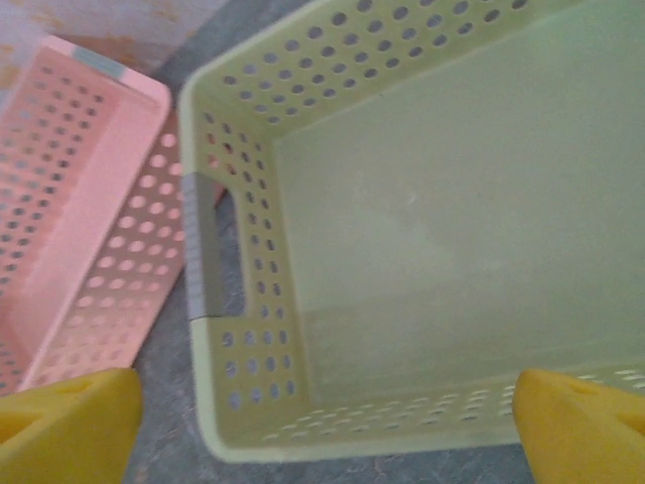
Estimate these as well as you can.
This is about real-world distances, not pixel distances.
Straight-line distance, point column 507, row 119 to point column 382, row 292: 12.4cm.
Looking at point column 217, row 446 and point column 436, row 141, the camera sits closer to point column 217, row 446.
The camera sees point column 71, row 343 at a depth of 26.0cm.
The range from the camera to point column 511, row 29 is 23.2cm.
Between point column 511, row 29 and point column 514, row 219, the distance is 11.6cm.
From where the picture was taken, point column 507, row 119 is about 22.4cm away.
From the viewpoint of this photo, point column 514, row 219 is 21.3cm away.
The camera depth at point column 382, row 292 is 23.8cm.
